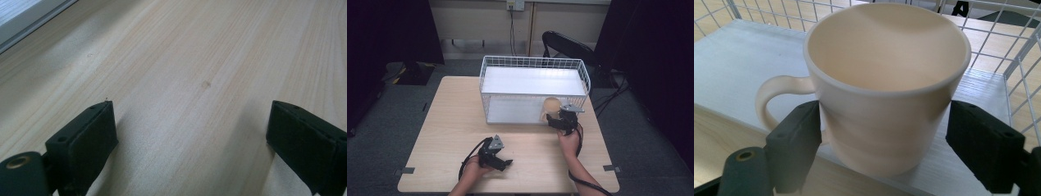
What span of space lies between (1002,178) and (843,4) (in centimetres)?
38.1

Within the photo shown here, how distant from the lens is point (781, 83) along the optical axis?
0.306 feet

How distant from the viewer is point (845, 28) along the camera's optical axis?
117 mm

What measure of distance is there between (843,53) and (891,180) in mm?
99

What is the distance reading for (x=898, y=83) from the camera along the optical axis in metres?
0.161

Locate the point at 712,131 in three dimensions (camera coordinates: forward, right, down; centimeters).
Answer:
(18.6, -15.3, 3.3)

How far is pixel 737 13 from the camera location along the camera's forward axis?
1.029ft

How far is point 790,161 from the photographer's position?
2.57 inches

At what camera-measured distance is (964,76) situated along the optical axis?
0.213 m

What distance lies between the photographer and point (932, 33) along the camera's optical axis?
108 millimetres

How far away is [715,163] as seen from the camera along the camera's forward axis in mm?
165

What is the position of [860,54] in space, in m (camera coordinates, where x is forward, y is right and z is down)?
(0.141, -0.005, -0.032)

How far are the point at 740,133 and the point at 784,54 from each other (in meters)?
0.108

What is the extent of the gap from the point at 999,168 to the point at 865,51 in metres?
0.106

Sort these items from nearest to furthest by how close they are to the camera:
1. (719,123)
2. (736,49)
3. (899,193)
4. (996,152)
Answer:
(996,152)
(899,193)
(719,123)
(736,49)

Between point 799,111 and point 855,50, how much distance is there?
2.72 inches

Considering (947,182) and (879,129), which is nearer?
(879,129)

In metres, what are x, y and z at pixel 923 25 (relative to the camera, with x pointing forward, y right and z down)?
(0.110, 0.032, -0.042)

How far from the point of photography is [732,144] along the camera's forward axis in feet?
0.580

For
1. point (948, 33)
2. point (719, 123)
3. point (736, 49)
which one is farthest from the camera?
point (736, 49)

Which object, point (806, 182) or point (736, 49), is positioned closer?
point (806, 182)

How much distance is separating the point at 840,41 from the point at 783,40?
18.0cm

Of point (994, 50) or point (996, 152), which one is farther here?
point (994, 50)
